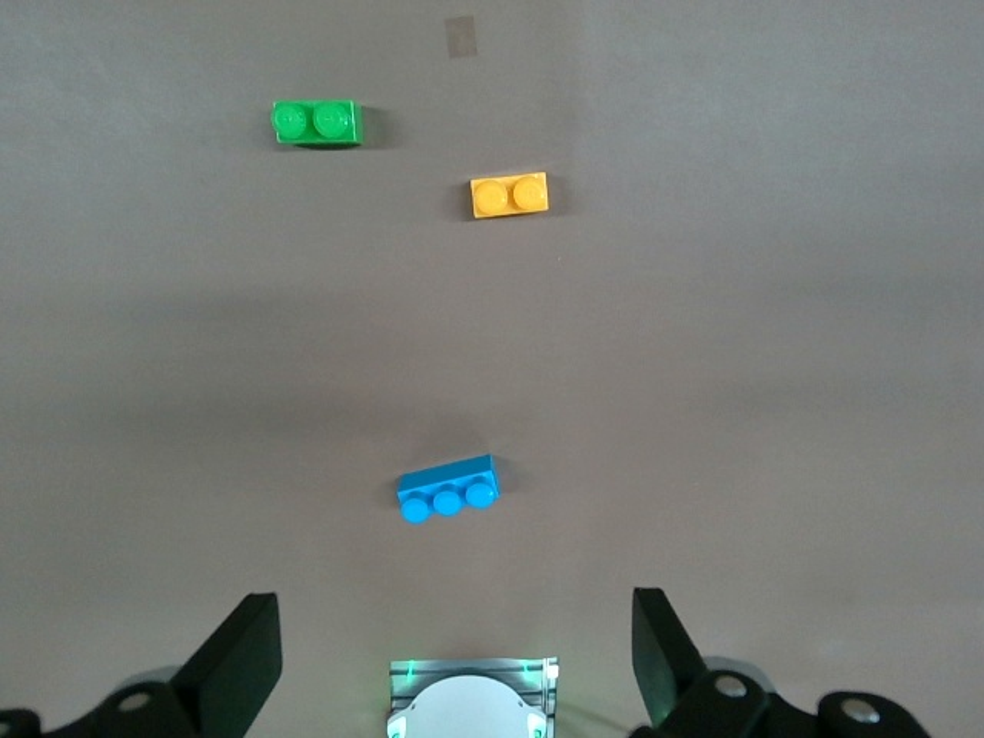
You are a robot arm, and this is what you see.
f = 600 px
The yellow block at [520, 192] lies roughly 390 mm from the fingertips.
In the left-right direction, the blue brick at [449, 488] is displaced from the claw by 36 mm left.
The end effector points straight at the green brick at [302, 122] after shifting 140 mm left and 231 mm up.
The forward offset of the green brick at [302, 122] from the gripper's fingertips along the gripper's axis is 314 mm.
Along the gripper's pointing direction, the blue brick at [449, 488] lies ahead of the fingertips by 406 mm.
